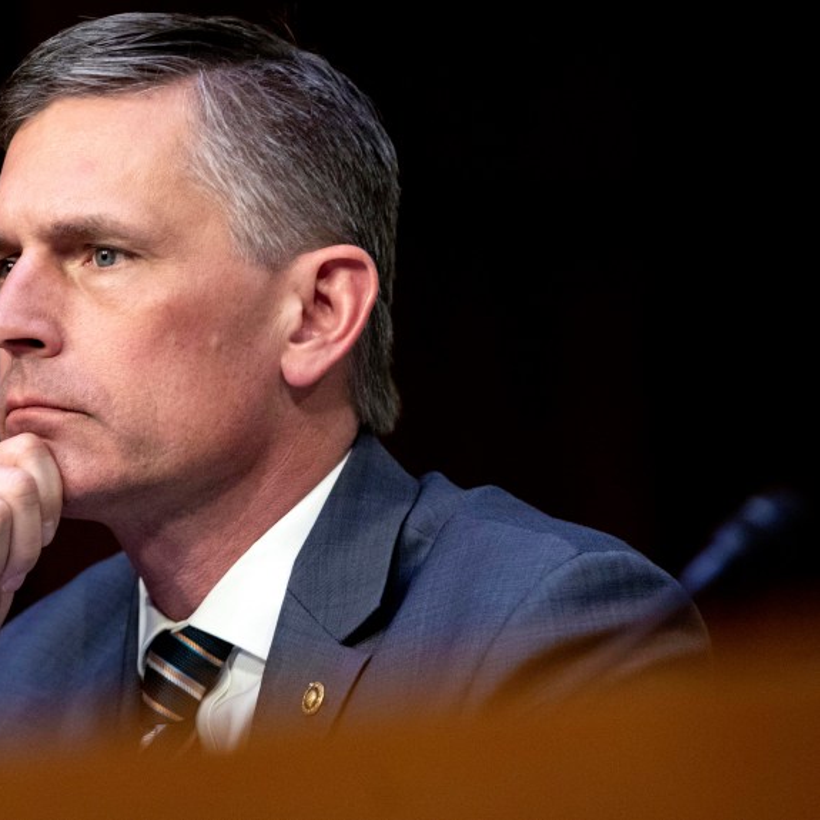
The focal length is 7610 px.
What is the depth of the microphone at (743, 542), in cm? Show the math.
Edge pixels: (691, 595), (798, 494)
Physical size parallel to the image plane ≈ 5.7 cm
Size in the image = √((798 − 691)² + (595 − 494)²) = 147 px
Distance = focal length × physical size / size in the image = 7610 × 5.7 / 147 = 295.1 cm
